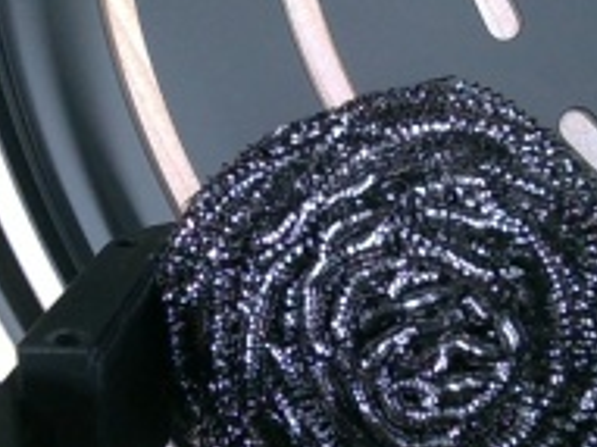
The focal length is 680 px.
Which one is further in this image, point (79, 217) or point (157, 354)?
point (79, 217)

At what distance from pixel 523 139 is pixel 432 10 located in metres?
0.09

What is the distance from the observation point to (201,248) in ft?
0.26

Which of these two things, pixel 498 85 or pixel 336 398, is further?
pixel 498 85

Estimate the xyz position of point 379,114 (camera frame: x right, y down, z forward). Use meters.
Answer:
(0.009, -0.012, 0.076)

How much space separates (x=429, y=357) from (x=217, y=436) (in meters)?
0.03

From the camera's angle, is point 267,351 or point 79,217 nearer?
point 267,351

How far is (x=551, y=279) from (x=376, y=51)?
0.09 m

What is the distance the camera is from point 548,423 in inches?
2.99

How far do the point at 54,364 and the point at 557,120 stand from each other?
0.12m

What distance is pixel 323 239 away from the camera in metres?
0.07

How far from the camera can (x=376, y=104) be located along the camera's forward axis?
0.253ft

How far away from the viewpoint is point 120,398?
7.1 centimetres

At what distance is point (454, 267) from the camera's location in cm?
7.3

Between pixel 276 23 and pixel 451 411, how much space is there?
0.347ft

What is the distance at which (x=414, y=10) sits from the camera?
152 mm

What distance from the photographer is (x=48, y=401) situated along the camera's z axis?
0.07 m

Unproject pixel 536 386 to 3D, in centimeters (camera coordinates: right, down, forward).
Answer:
(2.7, 1.8, 7.5)

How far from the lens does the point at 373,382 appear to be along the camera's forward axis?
0.07 metres

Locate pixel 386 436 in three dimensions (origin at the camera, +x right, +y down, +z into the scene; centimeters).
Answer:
(1.0, 2.4, 7.6)
